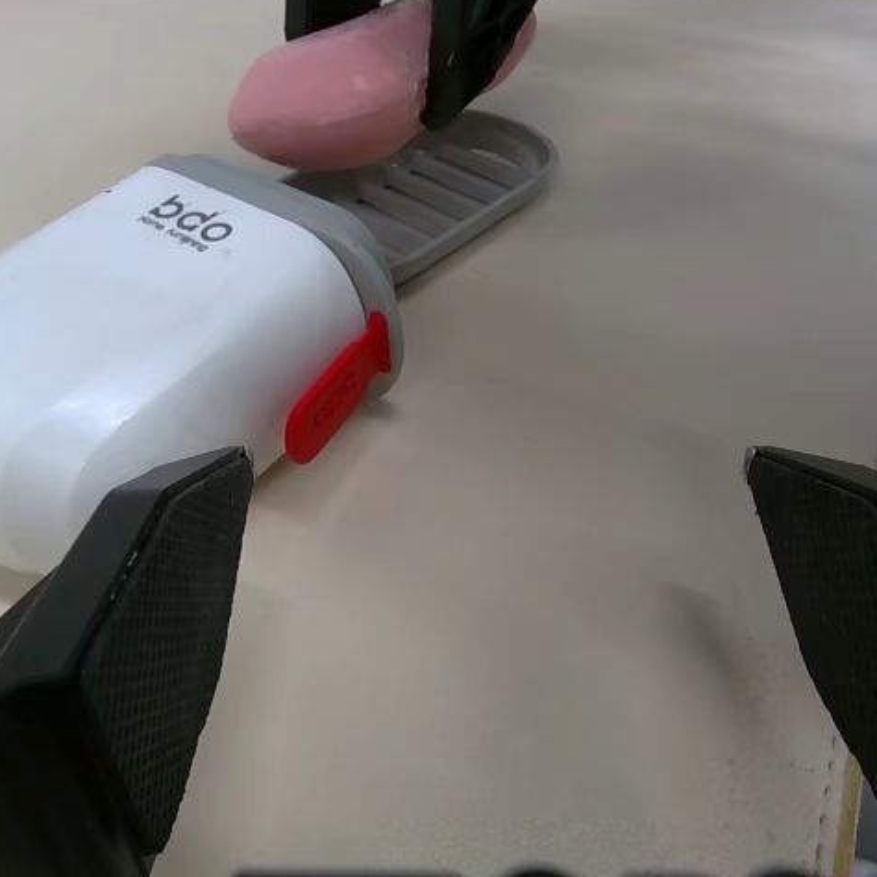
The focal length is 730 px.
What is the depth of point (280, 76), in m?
0.166
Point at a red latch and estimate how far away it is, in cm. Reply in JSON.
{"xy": [333, 396], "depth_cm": 13.4}
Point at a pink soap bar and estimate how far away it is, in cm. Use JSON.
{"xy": [333, 98], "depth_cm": 16.5}
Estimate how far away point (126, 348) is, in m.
0.111
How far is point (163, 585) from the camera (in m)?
0.070
